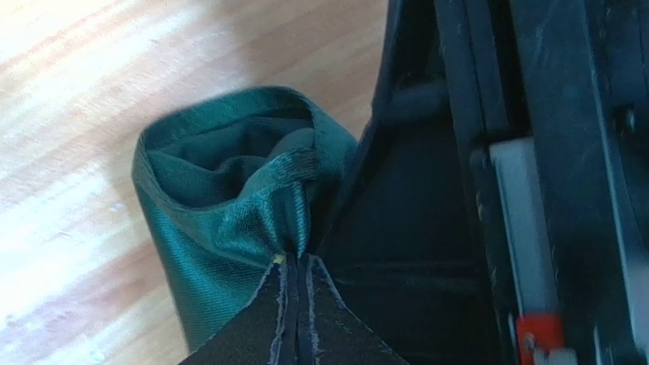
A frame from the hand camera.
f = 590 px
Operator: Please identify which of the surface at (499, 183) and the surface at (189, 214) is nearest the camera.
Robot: surface at (499, 183)
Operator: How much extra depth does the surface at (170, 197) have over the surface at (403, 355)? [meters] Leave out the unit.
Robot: 0.027
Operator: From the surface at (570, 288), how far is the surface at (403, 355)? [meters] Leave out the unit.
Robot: 0.049
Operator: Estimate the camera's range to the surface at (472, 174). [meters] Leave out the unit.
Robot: 0.104
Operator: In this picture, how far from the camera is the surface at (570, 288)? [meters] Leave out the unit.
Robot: 0.095
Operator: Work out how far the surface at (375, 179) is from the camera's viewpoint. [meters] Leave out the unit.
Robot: 0.138
